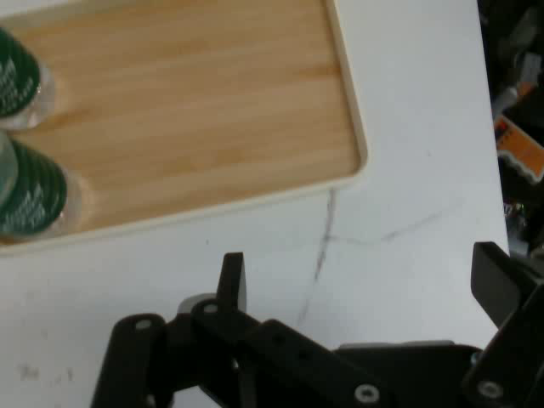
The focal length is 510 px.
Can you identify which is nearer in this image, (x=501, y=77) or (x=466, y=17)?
(x=466, y=17)

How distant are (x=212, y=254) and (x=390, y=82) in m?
0.19

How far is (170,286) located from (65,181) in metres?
0.10

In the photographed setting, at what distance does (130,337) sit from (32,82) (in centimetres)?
30.0

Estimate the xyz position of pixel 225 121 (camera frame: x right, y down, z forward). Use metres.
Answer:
(-0.036, -0.063, 0.396)

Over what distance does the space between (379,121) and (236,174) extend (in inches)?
4.60

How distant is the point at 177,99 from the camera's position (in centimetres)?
40.0

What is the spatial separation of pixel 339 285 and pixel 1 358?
0.25 meters

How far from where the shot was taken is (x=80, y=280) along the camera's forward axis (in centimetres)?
37.7

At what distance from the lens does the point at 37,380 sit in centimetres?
36.4

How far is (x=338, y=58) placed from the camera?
1.320 ft

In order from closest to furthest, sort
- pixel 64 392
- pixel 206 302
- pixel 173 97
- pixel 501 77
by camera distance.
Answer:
1. pixel 206 302
2. pixel 64 392
3. pixel 173 97
4. pixel 501 77

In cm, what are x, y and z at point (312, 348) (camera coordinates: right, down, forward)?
(0.8, 3.0, 10.7)

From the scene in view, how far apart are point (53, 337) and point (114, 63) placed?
0.21 metres

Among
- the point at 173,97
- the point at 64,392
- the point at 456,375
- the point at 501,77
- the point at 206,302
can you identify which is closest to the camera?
the point at 456,375

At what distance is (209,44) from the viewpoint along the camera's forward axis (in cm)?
40.8

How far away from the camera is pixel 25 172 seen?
0.31m

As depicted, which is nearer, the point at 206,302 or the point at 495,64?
the point at 206,302

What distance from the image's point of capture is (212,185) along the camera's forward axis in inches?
15.24

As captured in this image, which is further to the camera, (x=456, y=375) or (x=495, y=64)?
(x=495, y=64)

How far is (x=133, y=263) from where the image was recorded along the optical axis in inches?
14.89

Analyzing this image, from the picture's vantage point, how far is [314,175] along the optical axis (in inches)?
15.23

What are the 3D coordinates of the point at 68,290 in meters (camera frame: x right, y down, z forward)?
(-0.148, 0.063, 0.376)
